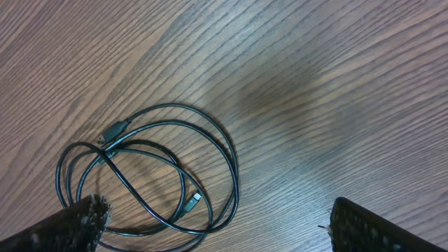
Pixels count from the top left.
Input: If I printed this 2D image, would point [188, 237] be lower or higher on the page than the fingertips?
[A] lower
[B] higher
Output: A
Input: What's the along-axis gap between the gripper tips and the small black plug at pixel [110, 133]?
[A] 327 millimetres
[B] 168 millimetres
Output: B
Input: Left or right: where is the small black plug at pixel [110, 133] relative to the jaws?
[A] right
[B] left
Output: B
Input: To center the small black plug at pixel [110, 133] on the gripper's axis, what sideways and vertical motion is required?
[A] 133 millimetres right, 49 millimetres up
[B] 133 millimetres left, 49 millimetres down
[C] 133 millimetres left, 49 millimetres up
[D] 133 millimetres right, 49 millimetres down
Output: B
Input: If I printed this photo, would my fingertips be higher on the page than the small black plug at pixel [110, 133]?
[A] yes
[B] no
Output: B
